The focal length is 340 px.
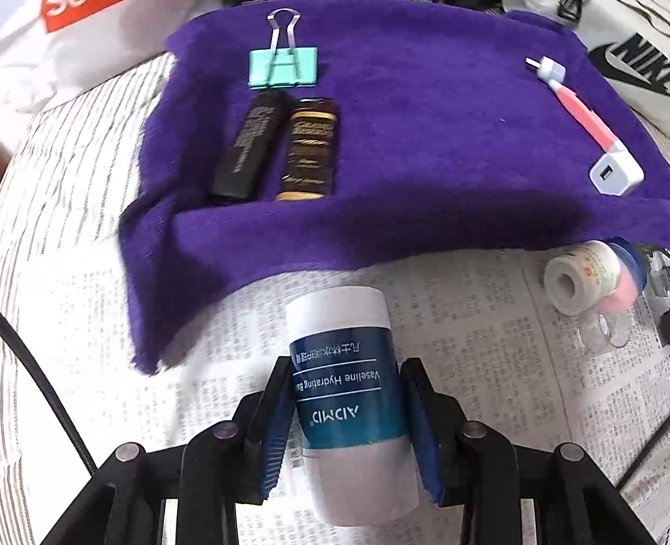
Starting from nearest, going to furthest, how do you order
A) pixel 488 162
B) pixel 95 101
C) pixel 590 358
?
1. pixel 590 358
2. pixel 488 162
3. pixel 95 101

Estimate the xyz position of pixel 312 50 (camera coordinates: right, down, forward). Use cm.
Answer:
(-1.5, -14.1, 17.8)

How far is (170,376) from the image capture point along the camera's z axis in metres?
0.124

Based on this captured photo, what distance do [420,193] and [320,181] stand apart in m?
0.049

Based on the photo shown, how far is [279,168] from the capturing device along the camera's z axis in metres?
0.160

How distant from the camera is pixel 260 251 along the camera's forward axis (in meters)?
0.123

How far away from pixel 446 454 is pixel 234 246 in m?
0.096

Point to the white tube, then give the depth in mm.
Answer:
(351, 404), 92 mm

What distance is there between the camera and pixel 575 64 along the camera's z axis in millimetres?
202

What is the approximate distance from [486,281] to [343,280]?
0.067 meters

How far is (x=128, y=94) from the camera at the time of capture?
205 millimetres

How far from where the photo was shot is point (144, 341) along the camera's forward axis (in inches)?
4.00

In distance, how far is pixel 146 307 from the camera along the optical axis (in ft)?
0.325

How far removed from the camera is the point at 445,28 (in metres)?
0.213

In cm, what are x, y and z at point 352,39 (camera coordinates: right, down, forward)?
(1.2, -18.1, 21.4)

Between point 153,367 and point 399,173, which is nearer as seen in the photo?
point 153,367

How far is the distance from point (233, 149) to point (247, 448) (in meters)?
0.135

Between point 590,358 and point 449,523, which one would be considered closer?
point 449,523
